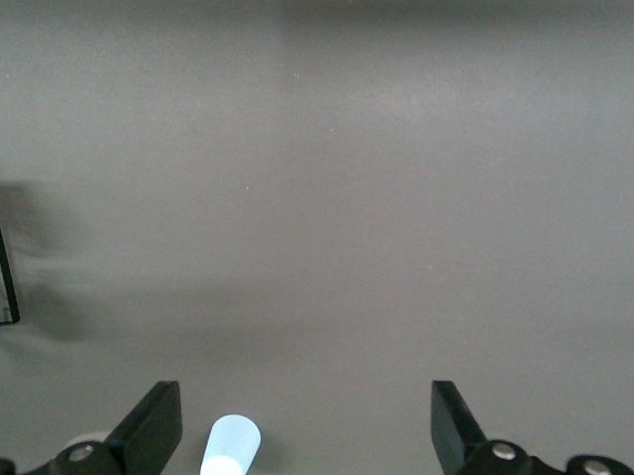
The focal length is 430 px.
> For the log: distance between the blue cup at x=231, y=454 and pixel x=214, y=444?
3.5 cm
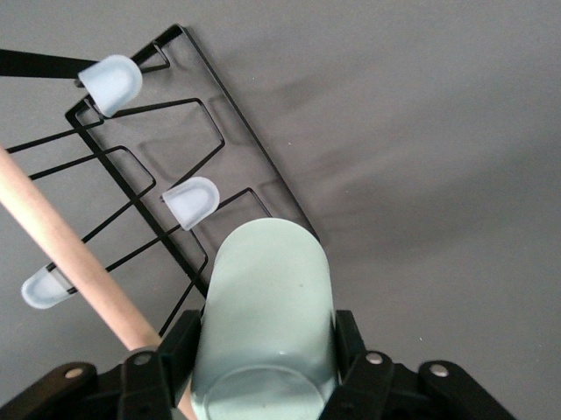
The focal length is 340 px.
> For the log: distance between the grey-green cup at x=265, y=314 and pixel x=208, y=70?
22.9 cm
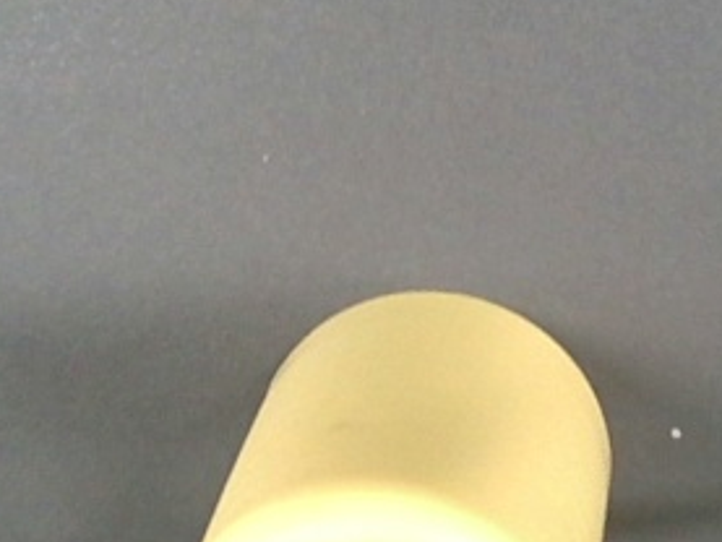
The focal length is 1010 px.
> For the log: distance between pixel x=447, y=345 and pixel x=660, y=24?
7.5 cm
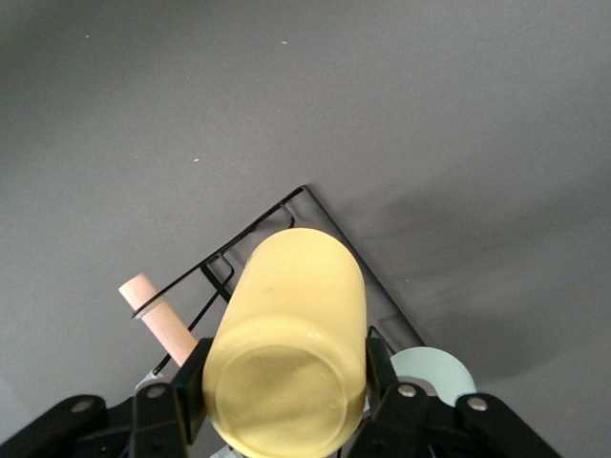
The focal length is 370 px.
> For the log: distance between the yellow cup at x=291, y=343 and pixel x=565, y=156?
29.3 cm
